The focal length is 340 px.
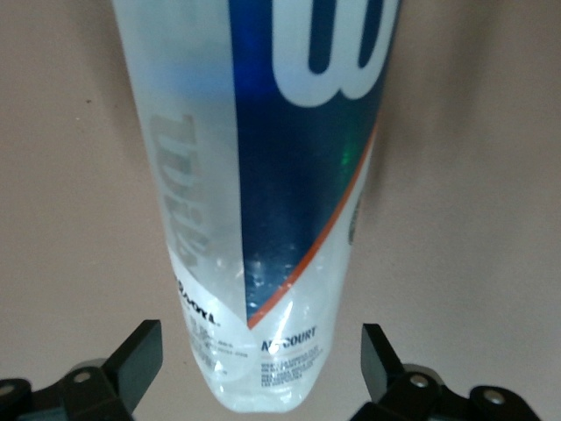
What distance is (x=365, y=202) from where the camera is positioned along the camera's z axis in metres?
0.174

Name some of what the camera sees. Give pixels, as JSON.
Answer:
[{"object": "clear can", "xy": [273, 175]}]

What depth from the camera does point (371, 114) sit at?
8.8 cm

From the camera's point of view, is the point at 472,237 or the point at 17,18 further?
the point at 472,237

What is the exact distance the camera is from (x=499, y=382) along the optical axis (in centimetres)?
27.8

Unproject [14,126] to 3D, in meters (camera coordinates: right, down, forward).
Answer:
(-0.122, -0.040, 0.153)

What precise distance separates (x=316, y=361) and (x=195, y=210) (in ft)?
0.315

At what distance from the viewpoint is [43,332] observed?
0.253m

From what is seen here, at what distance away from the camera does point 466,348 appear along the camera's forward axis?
0.818 ft

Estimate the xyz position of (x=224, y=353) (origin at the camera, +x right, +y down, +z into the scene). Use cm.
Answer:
(-2.3, 5.4, 13.2)

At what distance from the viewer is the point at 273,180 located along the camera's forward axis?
83mm

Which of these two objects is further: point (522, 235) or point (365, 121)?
point (522, 235)

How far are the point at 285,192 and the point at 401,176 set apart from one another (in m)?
0.098

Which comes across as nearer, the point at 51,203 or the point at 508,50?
the point at 508,50

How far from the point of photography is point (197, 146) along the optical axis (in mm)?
79

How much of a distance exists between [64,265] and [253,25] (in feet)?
0.675

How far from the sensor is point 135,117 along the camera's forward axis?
0.489ft

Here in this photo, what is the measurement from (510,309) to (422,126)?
152 mm
